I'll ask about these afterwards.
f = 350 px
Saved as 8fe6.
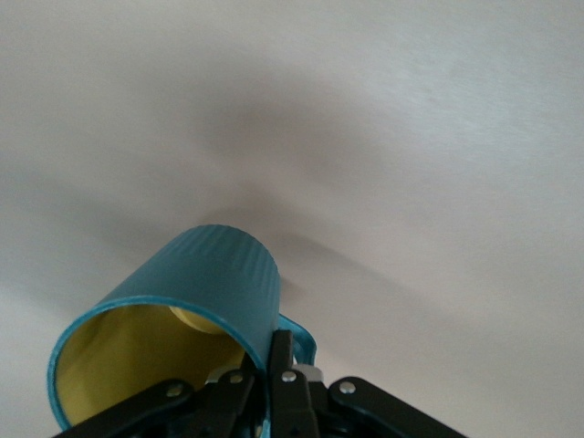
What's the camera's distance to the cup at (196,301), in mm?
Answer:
About 121 millimetres.
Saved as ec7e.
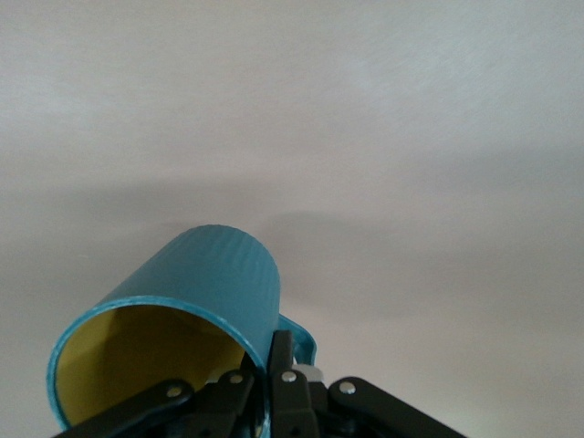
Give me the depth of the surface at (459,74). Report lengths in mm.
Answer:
About 256 millimetres.
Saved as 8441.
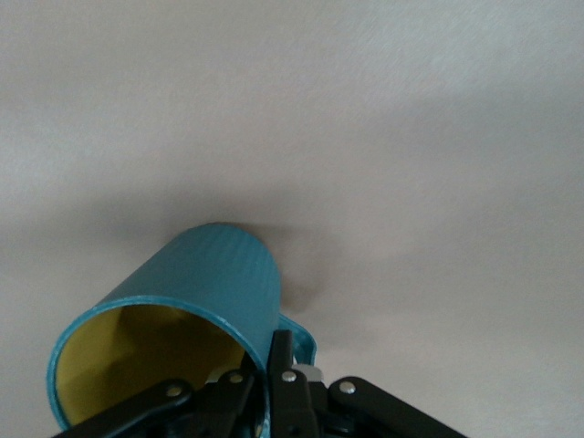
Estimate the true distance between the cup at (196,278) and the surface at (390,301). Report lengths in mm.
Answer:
About 124 millimetres.
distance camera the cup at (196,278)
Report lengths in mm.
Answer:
About 136 millimetres.
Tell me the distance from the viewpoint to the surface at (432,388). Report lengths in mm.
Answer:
About 226 millimetres.
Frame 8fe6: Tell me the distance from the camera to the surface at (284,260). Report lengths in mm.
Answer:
About 259 millimetres.
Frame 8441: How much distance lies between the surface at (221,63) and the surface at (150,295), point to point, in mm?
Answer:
About 123 millimetres.
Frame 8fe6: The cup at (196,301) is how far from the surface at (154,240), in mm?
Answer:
About 166 millimetres.
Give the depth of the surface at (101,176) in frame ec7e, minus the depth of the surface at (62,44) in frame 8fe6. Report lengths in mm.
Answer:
43 millimetres.
